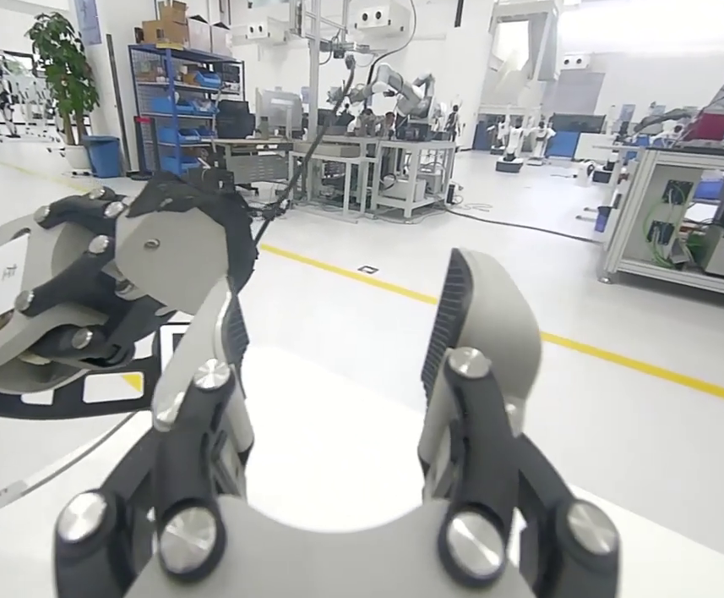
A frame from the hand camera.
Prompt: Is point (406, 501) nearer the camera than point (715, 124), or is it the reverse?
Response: Of point (406, 501) and point (715, 124), the camera is closer to point (406, 501).

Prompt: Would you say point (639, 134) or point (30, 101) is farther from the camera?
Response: For point (639, 134) versus point (30, 101), the deeper object is point (30, 101).

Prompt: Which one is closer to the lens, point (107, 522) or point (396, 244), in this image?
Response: Comparing how far point (107, 522) and point (396, 244) are from the camera, the nearer is point (107, 522).

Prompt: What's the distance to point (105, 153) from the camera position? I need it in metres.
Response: From the viewpoint of this photo, point (105, 153) is 4.22 m away.

